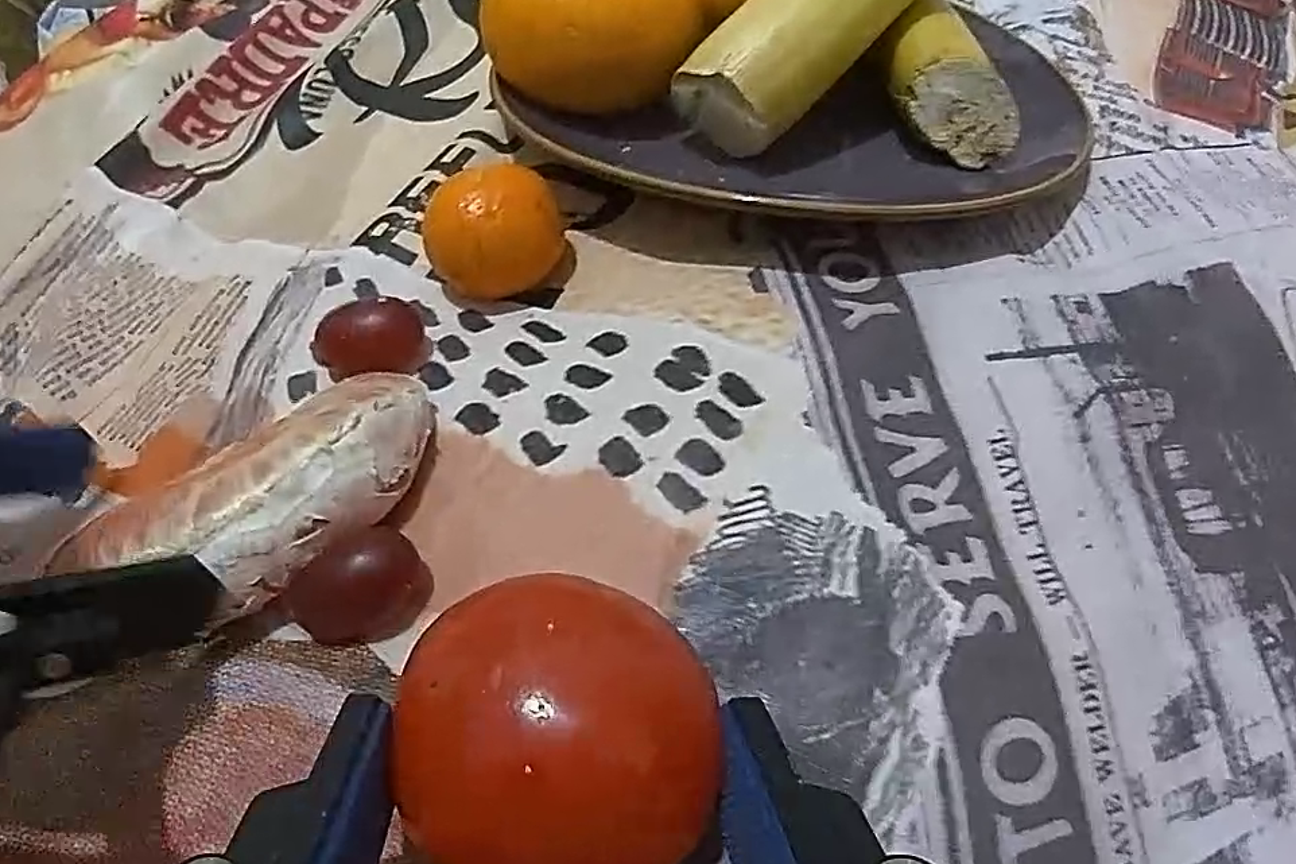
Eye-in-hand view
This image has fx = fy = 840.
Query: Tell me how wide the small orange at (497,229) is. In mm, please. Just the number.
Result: 37
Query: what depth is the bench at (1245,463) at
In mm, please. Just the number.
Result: 144
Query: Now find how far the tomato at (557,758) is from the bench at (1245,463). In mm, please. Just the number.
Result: 173
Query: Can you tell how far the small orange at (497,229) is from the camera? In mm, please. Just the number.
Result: 197
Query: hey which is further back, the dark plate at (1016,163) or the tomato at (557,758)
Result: dark plate
